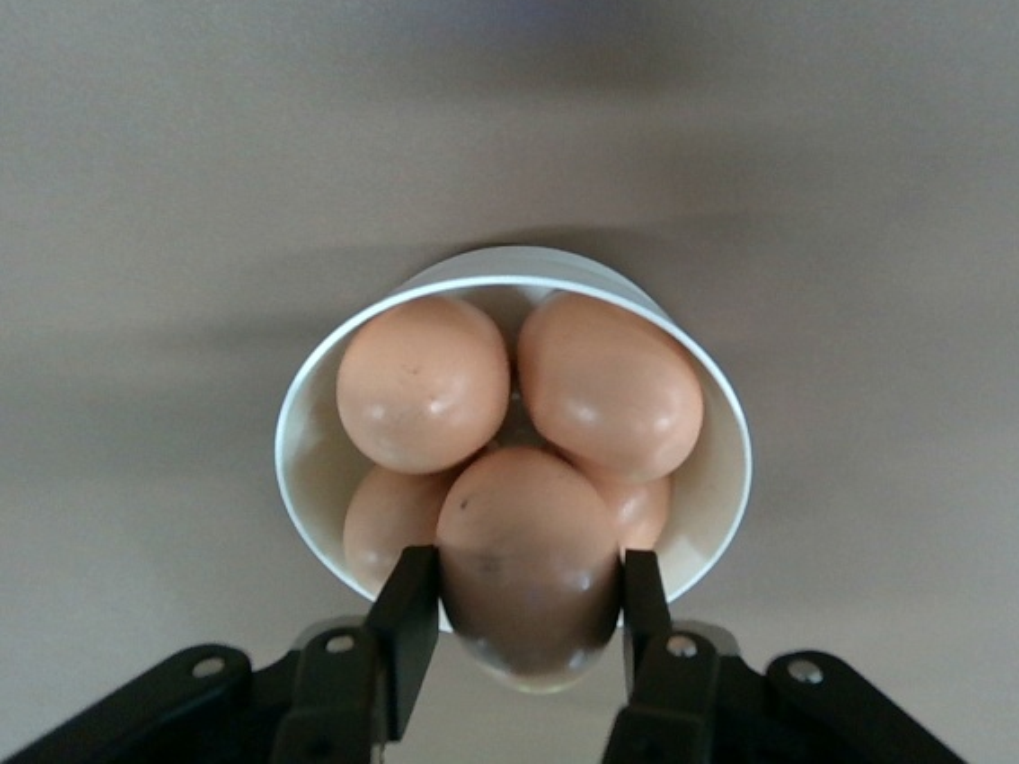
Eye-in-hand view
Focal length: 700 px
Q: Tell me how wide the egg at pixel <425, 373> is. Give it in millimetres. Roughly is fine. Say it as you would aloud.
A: Forty-one millimetres.
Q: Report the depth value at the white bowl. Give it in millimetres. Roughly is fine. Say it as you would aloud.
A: One hundred sixty-five millimetres.
